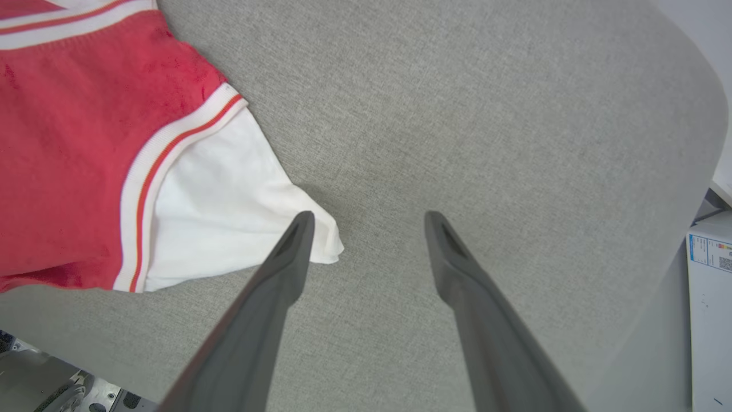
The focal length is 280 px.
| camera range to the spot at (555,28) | 8.2 inches |
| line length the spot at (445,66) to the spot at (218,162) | 6.6 inches |
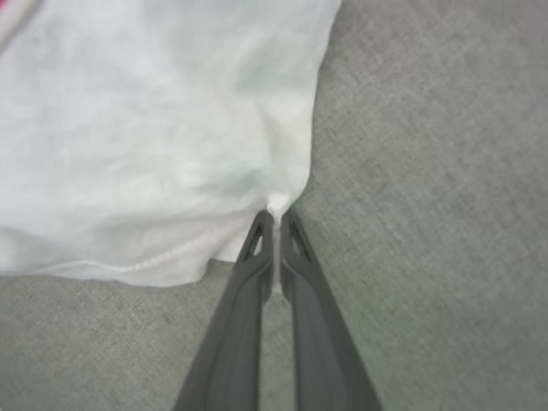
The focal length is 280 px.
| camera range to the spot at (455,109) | 3.9 inches |
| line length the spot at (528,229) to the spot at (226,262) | 4.5 inches |
